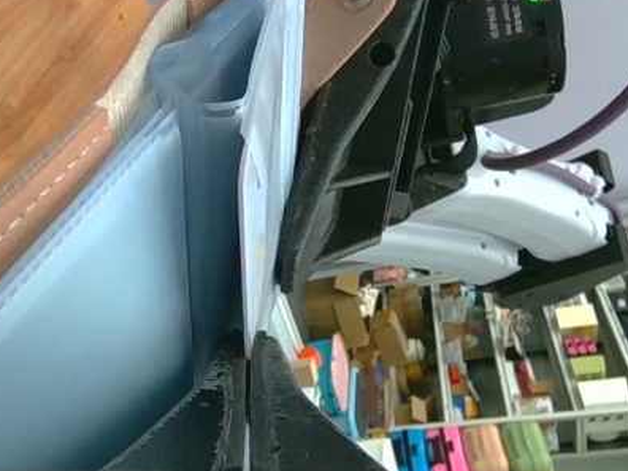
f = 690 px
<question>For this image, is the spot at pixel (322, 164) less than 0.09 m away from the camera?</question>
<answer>no</answer>
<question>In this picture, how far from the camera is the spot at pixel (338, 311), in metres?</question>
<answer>4.454 m</answer>
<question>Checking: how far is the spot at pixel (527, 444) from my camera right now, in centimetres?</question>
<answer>409.2 cm</answer>
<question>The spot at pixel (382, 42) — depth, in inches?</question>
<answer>8.2 in</answer>
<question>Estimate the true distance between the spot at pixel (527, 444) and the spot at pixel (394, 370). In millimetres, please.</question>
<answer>930 mm</answer>
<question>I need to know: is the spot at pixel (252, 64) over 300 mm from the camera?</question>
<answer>no</answer>
